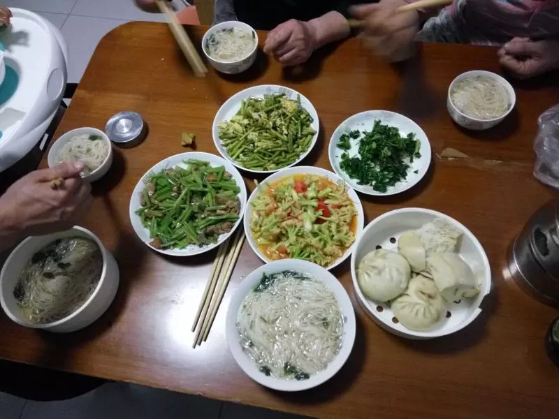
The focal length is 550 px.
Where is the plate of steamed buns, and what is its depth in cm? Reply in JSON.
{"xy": [420, 274], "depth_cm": 88.0}
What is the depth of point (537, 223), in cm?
88.1
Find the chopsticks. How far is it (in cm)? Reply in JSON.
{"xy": [216, 286], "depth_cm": 93.9}
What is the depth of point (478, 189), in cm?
100.0
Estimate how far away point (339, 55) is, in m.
1.179
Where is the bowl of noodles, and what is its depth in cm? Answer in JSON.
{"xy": [290, 325], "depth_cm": 87.9}
